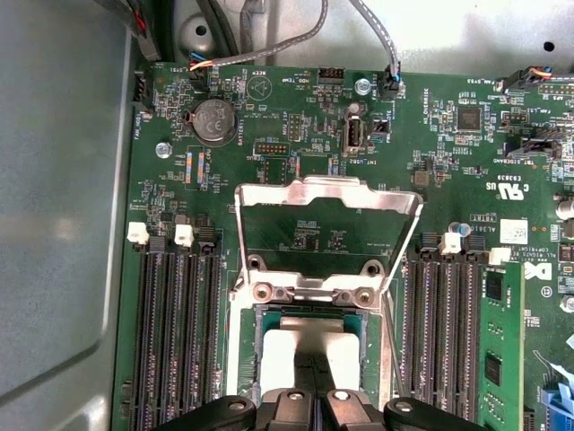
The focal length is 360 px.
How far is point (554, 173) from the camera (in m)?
0.168
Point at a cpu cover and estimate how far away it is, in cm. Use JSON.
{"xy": [327, 190], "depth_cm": 11.4}
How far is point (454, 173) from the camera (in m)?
0.169
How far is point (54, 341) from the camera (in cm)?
12.5
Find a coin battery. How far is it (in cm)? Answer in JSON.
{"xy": [216, 121], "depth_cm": 16.5}
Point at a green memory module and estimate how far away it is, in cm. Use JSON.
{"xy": [502, 341], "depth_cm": 14.3}
